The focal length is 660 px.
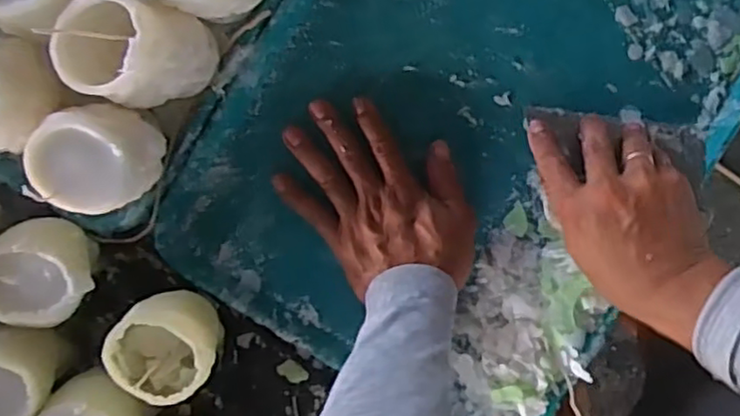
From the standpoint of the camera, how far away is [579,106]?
1.651ft

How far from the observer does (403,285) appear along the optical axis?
475 millimetres

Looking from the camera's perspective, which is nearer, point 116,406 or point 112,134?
point 112,134

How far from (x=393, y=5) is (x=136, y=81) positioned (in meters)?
0.199

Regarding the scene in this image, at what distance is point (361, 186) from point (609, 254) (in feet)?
0.611

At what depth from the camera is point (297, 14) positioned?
50.5 cm

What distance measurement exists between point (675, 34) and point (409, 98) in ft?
0.698

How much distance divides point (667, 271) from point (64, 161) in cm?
38.5

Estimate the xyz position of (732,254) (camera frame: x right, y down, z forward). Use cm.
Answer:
(65.9, 8.3, 116.0)

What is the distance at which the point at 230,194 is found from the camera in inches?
21.00

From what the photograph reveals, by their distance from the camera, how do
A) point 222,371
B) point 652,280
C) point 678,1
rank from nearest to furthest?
1. point 652,280
2. point 678,1
3. point 222,371

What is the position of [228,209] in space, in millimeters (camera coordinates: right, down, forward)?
(-110, 0, 535)

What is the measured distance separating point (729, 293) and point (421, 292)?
0.648 feet

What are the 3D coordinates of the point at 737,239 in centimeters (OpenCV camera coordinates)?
(66.7, 5.6, 115.5)

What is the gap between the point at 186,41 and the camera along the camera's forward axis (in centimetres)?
45.6

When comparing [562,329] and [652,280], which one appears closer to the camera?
[652,280]

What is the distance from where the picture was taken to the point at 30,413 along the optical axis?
0.488 metres

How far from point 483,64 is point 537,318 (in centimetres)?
20.1

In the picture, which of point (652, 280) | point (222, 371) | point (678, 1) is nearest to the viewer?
point (652, 280)

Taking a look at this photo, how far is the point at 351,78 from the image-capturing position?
1.670ft

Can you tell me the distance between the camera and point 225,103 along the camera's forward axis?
1.669 feet

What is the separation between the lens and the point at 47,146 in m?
0.423
